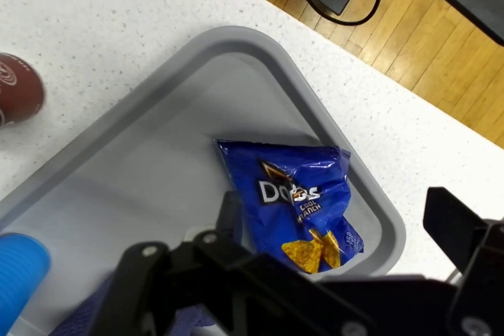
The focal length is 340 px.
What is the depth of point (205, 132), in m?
0.315
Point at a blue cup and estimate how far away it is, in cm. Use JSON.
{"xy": [10, 264], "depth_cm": 30.0}
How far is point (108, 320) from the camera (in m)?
0.078
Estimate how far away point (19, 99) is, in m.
0.259
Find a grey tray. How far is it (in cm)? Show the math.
Location: (132, 185)
Edges: (34, 236), (303, 77)
Size in pixels = √((303 - 34)² + (236 - 77)²) = 312 px
Real size ≈ 30.4 cm
Depth = focal length · real size / size in pixels = 340 · 30.4 / 312 = 33.1 cm
